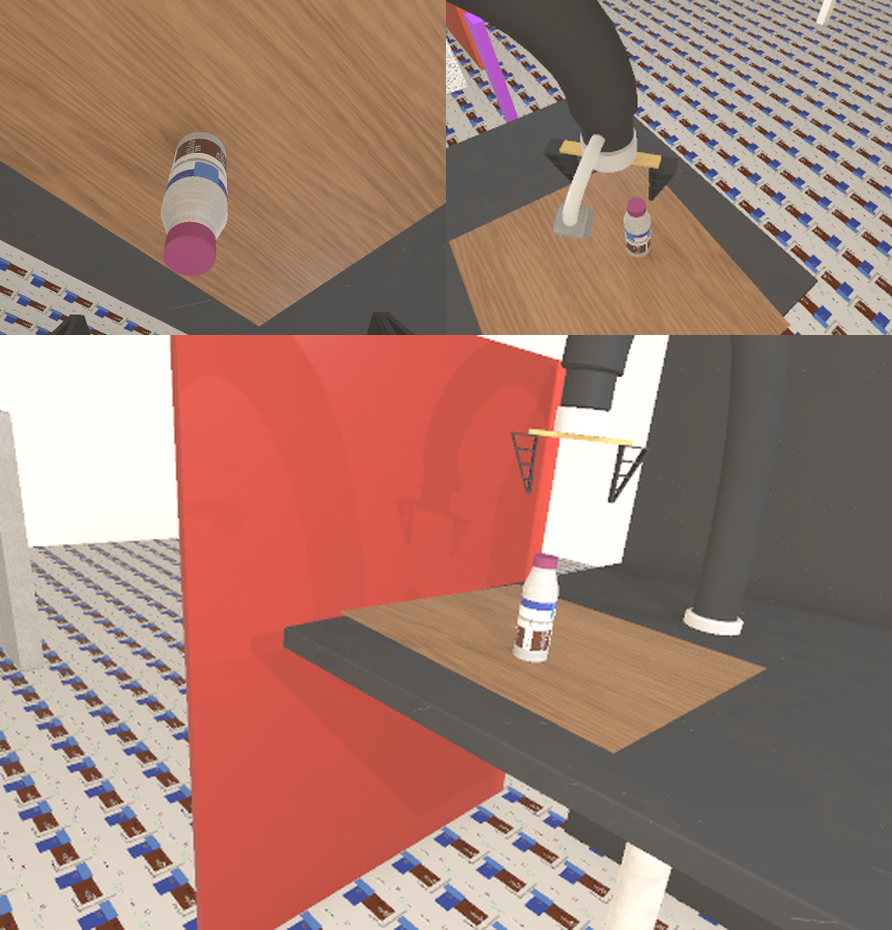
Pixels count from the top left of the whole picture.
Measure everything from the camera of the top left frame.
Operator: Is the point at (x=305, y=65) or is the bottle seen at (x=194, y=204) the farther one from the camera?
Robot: the point at (x=305, y=65)
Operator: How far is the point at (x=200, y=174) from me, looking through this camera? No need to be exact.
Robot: 237 mm
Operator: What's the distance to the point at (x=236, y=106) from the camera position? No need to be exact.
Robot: 294 mm
